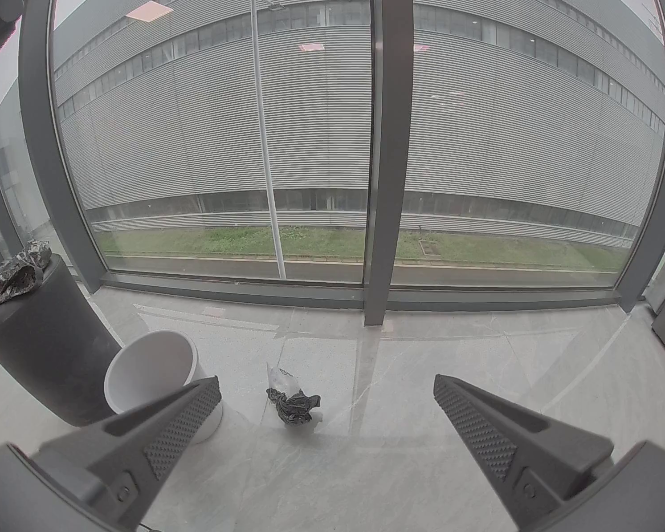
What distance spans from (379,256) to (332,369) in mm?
355

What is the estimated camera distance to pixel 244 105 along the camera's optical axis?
21.73 inches

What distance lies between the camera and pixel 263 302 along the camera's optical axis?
2.868 ft

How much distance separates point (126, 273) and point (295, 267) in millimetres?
976

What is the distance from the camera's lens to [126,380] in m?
0.389

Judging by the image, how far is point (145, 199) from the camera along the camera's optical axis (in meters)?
0.730

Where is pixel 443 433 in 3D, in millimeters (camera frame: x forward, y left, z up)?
(471, -281, -417)

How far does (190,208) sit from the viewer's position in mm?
749

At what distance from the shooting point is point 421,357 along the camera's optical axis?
664mm

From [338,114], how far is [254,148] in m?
0.268

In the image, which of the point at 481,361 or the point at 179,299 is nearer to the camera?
the point at 481,361

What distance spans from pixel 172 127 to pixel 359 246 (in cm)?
75.4

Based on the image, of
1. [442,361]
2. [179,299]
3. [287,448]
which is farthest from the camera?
[179,299]

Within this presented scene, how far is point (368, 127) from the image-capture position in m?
0.572

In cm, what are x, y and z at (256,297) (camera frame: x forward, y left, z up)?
(86.5, 29.2, -12.1)

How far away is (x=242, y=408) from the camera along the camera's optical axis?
0.540 m

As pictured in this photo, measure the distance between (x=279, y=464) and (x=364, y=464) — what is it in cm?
19.5

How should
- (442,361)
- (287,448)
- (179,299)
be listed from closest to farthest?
(287,448) → (442,361) → (179,299)

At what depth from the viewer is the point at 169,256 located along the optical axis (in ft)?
2.912

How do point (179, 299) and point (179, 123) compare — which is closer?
point (179, 123)

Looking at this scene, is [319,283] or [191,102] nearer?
[191,102]

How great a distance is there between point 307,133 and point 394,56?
0.313 m

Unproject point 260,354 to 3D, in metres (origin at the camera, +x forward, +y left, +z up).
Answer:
(0.692, 0.229, -0.284)
